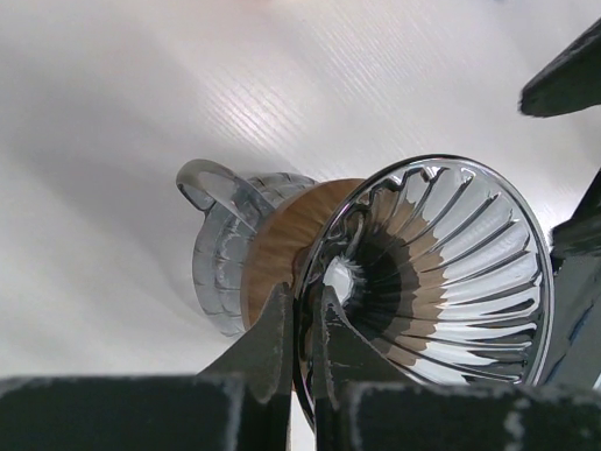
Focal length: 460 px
### Which is farther away in this picture, pixel (193, 253) or pixel (587, 223)?
(A) pixel (587, 223)
(B) pixel (193, 253)
(B) pixel (193, 253)

### Pixel (438, 372) is how far from pixel (587, 223)?
(A) 17.8 cm
(B) 9.4 cm
(C) 64.1 cm
(D) 33.8 cm
(B) 9.4 cm

### Which sits in front relative to the camera, pixel (48, 393) or pixel (268, 273)?
(A) pixel (268, 273)
(B) pixel (48, 393)
(B) pixel (48, 393)

### Is pixel (438, 372) farther from the camera than pixel (169, 273), or is it the other way around?
(A) pixel (169, 273)
(B) pixel (438, 372)
(A) pixel (169, 273)

### Pixel (202, 101) is how far from the camera?
(A) 27.7 cm
(B) 12.7 cm
(C) 5.8 cm
(D) 2.6 cm
(A) 27.7 cm

